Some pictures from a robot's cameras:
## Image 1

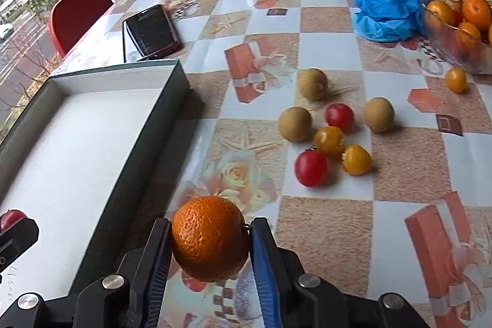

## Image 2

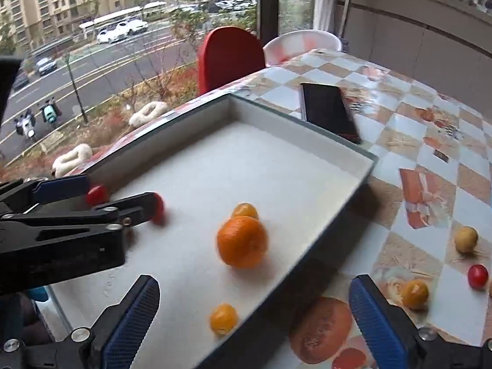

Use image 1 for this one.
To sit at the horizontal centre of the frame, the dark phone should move right.
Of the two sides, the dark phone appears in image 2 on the right.
